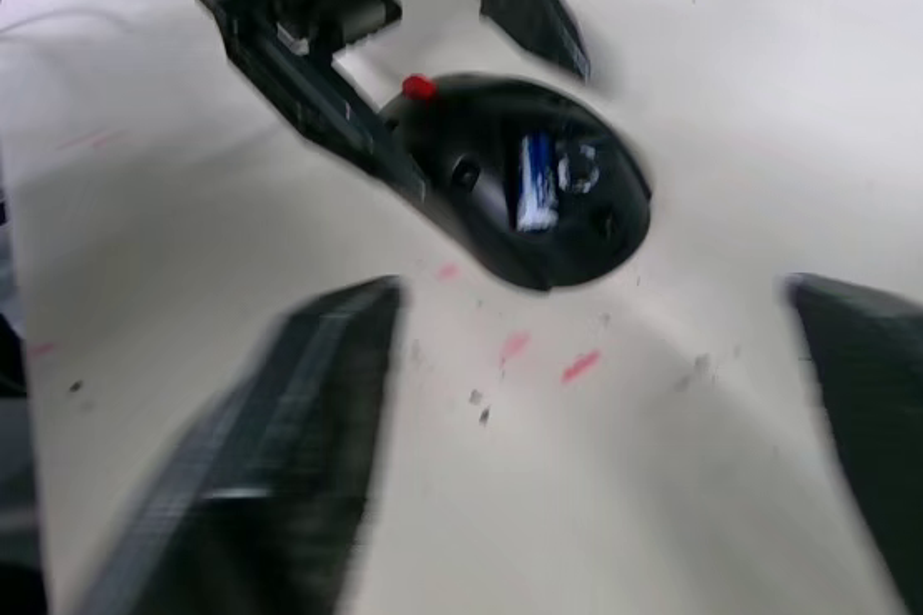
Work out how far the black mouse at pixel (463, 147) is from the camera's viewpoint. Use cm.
20.6 centimetres
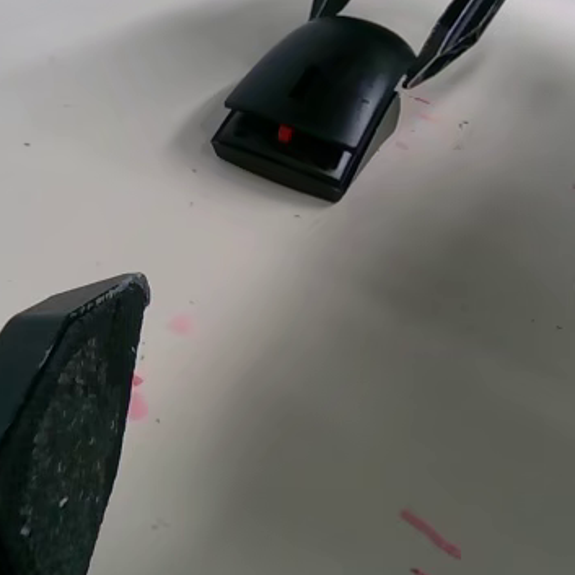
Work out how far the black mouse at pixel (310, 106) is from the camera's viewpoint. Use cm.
25.4 centimetres
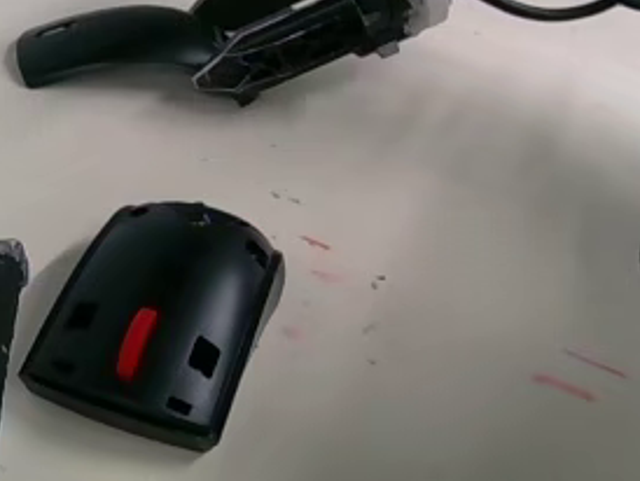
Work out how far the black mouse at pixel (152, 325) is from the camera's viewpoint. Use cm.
25.3 centimetres
